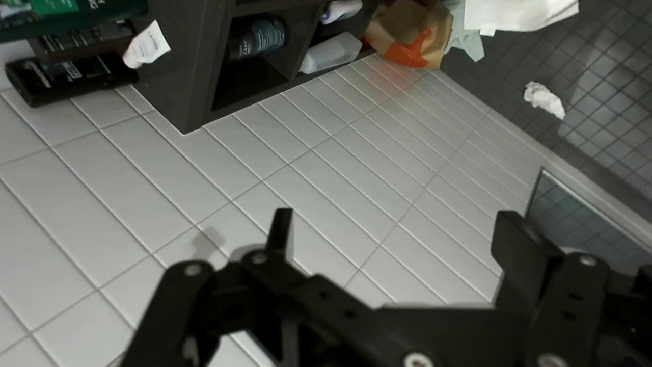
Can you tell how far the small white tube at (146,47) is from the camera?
Somewhere near 59.0 centimeters.
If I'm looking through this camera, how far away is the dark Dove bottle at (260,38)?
I'd estimate 73.0 centimeters.
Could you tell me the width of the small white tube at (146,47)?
Around 4.7 centimeters, I'd say.
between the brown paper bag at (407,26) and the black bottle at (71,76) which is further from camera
The brown paper bag is farther.
